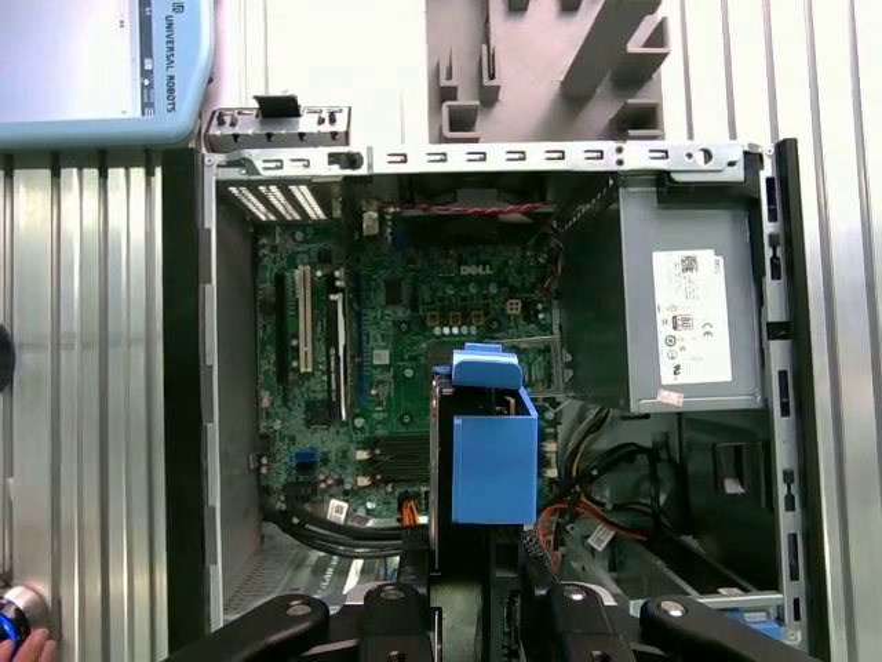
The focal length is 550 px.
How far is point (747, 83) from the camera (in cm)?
49.1
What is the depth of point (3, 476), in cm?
45.0
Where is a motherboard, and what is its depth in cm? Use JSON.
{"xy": [365, 304], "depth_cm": 45.2}
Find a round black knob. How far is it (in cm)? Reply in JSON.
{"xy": [7, 352], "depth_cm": 45.0}
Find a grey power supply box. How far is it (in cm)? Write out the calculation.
Position in the image: (659, 311)
Edges: (654, 180), (664, 410)
Span in pixels = √((664 - 654)² + (410 - 180)²) = 230 px
Physical span ≈ 13.5 cm
Distance = focal length × physical span / span in pixels = 550 × 13.5 / 230 = 32.3 cm
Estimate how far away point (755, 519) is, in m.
0.331
